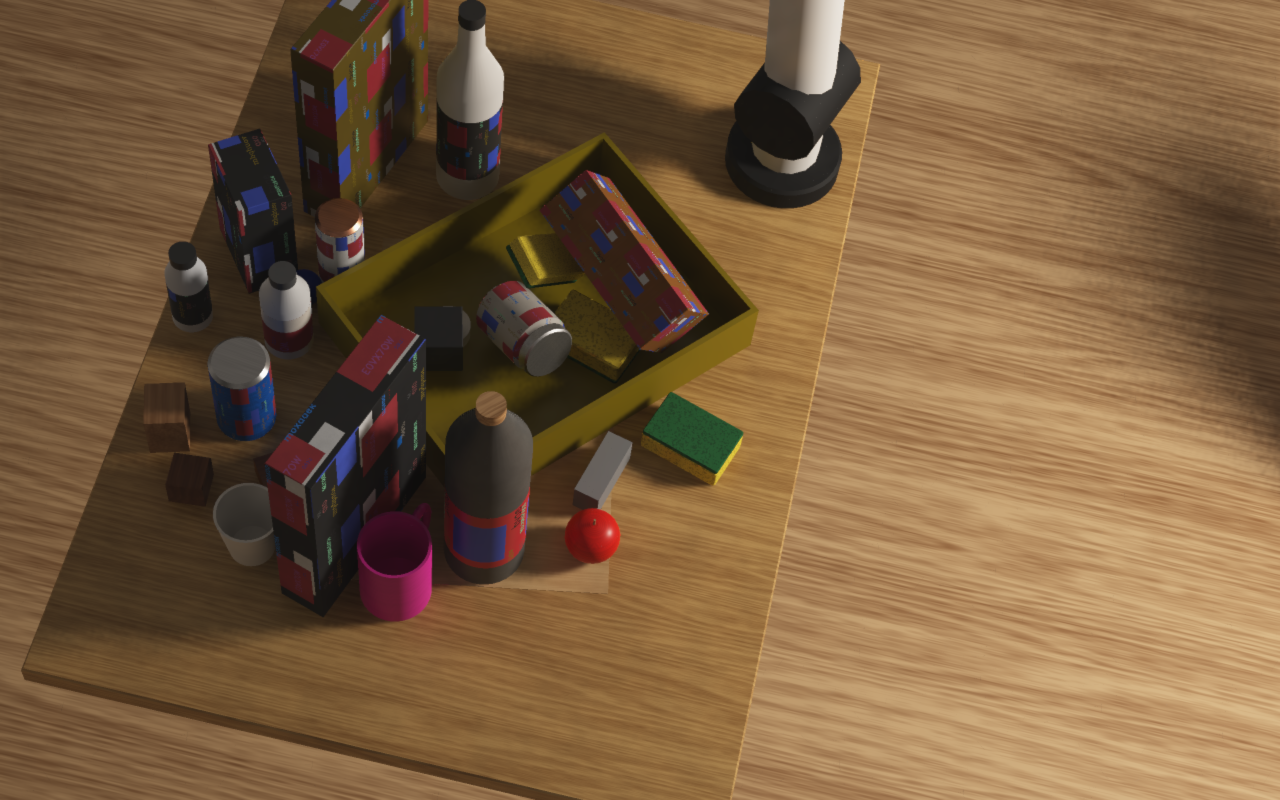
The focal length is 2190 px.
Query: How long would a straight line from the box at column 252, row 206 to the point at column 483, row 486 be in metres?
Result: 0.46 m
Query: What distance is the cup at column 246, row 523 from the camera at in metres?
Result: 2.37 m
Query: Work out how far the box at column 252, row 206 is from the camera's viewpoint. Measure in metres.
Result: 2.39 m
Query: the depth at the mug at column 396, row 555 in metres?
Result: 2.37 m
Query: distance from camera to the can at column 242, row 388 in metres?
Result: 2.33 m
